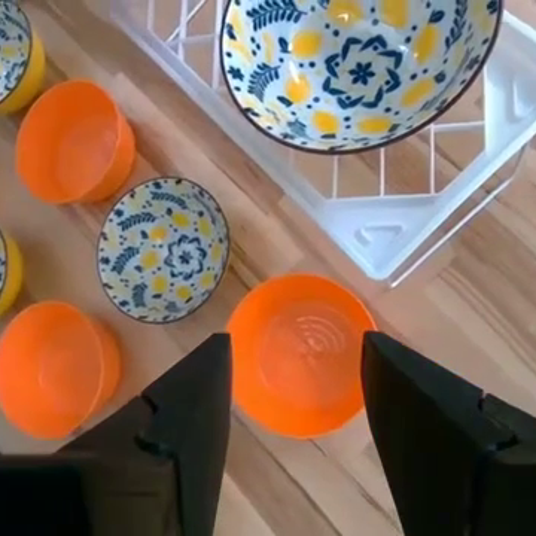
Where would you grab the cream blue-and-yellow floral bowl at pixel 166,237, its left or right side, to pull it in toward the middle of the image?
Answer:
right
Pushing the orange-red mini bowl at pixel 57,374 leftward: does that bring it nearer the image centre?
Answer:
no
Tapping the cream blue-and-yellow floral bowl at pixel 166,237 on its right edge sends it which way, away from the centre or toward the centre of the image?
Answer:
away from the centre
